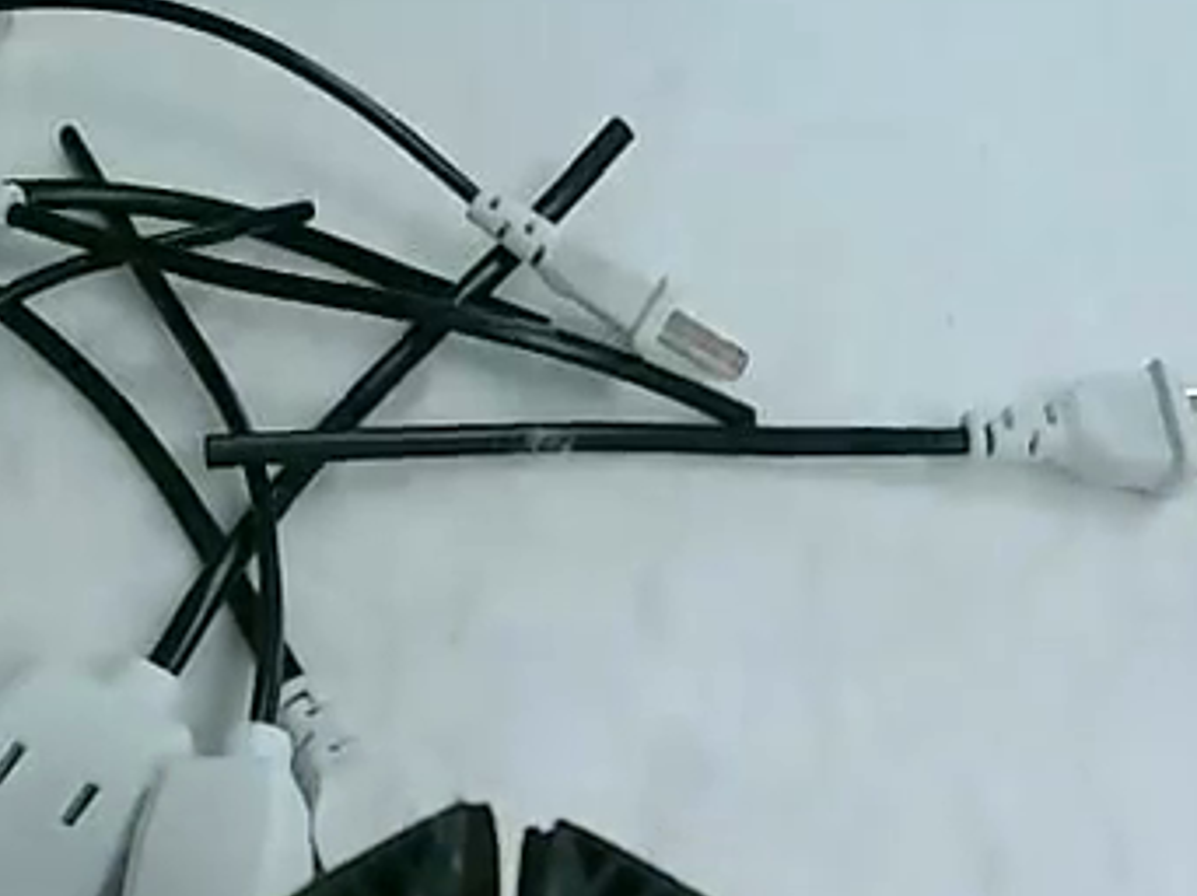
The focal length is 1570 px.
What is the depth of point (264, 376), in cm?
26.3
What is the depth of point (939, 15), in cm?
31.6
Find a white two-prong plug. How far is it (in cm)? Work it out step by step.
Pixel: (1125, 428)
Endpoints: (1102, 376), (1127, 489)
Apparent size = sqrt((1127 - 1102)**2 + (489 - 376)**2) = 116 px
Physical size ~ 2.1 cm
Distance from the camera = focal length * physical size / apparent size = 1570 * 2.1 / 116 = 28.4 cm
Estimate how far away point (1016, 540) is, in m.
0.27
